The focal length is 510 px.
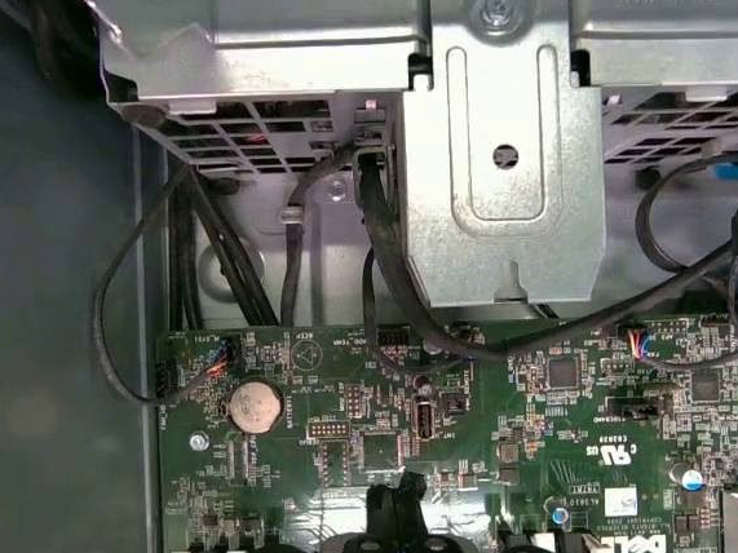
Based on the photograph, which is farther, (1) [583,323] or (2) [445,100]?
(1) [583,323]

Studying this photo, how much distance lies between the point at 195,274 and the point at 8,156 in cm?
10.0

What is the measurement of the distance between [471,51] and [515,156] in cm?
2.8

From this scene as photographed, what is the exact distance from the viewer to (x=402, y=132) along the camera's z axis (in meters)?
0.13

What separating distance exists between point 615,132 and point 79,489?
0.670ft

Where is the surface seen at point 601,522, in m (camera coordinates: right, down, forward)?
(0.095, 0.101, 0.206)

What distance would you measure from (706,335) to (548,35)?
15.0 centimetres

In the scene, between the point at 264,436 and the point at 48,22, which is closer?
the point at 48,22

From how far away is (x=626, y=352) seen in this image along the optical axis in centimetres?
20.8

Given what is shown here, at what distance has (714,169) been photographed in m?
0.22

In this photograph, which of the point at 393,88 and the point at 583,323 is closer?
the point at 393,88

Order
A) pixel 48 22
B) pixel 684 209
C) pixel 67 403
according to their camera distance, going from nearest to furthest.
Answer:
pixel 48 22
pixel 67 403
pixel 684 209

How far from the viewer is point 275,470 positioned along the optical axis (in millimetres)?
204

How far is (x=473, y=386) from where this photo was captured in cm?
20.6

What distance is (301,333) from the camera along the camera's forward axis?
206 millimetres

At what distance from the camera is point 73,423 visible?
15.0cm

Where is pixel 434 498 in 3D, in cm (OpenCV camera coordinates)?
(2.7, 9.0, 20.5)

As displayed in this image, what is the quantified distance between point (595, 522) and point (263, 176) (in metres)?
0.20

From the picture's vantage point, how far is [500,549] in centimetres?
20.2

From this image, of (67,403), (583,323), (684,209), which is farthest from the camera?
(684,209)

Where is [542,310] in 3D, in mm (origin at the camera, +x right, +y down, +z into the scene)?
(72, 14, 214)

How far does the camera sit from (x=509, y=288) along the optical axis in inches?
4.93

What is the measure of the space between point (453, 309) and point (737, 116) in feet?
0.37
